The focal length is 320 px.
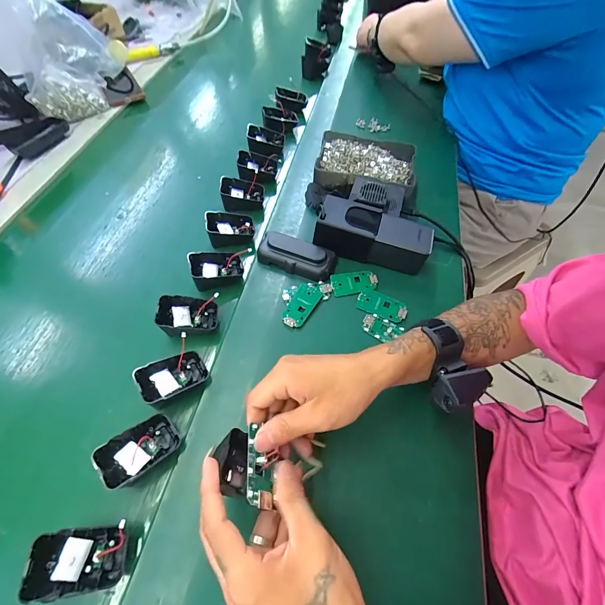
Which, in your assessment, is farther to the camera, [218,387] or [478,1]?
[478,1]

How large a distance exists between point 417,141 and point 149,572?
0.82 metres

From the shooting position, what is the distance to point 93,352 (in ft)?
1.28

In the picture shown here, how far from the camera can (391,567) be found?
283 millimetres

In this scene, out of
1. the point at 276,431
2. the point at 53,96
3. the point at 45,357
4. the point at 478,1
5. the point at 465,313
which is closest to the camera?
the point at 276,431

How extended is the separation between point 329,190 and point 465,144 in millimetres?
355

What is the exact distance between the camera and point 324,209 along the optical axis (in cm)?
43.5

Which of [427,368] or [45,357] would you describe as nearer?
[427,368]

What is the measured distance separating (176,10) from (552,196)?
1.21 m

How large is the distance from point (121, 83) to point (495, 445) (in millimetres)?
1132

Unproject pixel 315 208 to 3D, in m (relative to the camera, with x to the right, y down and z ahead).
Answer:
(0.020, -0.150, 0.510)

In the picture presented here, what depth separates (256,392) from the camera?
27.3 cm

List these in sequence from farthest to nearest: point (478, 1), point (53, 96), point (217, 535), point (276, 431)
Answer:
1. point (53, 96)
2. point (478, 1)
3. point (276, 431)
4. point (217, 535)

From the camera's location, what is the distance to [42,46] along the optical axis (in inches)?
23.35

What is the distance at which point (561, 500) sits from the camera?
0.34m

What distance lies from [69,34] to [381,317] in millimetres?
755

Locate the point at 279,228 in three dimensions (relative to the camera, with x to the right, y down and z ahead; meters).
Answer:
(-0.035, -0.112, 0.481)

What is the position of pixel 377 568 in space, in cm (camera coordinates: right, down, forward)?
(6.6, 23.5, 28.2)

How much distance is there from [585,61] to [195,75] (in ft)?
2.83

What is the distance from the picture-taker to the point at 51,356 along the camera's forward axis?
386 mm

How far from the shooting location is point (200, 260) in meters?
0.42

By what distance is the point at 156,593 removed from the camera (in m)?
0.26

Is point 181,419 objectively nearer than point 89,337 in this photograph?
Yes
